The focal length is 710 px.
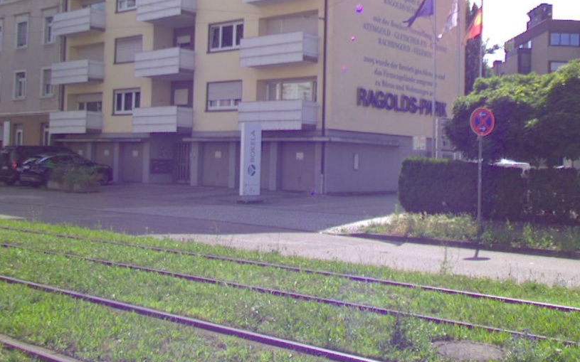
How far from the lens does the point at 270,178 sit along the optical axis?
31910mm

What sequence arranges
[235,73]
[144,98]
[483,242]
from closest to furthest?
[483,242] < [235,73] < [144,98]

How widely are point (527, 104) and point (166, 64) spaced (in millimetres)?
21710

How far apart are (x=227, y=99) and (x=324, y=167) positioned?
22.3 ft

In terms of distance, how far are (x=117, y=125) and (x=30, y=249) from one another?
93.1 ft

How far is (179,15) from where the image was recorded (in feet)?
113

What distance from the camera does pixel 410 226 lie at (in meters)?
16.5

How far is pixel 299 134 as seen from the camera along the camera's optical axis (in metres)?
30.8

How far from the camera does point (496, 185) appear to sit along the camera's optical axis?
18547 millimetres

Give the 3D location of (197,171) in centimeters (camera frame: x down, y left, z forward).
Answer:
(-47, 453, 3519)

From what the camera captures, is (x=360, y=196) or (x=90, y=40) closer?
(x=360, y=196)

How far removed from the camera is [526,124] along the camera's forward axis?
55.7 feet

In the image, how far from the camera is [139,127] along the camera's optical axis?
36396 millimetres

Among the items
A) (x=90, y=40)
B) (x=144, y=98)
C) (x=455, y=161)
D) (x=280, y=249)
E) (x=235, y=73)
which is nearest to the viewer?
(x=280, y=249)

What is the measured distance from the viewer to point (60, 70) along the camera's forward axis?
41.2m

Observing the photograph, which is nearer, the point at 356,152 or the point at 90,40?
the point at 356,152

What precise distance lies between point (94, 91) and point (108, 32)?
3415mm

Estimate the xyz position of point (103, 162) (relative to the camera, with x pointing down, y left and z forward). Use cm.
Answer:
(-105, 1052, 4072)

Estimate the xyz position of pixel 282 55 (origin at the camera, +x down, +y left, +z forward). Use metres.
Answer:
(-5.21, 0.33, 30.05)

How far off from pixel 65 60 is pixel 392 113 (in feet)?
68.6

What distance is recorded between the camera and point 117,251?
37.5ft

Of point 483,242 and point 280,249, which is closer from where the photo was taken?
point 280,249

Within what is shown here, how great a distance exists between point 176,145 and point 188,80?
3646 millimetres
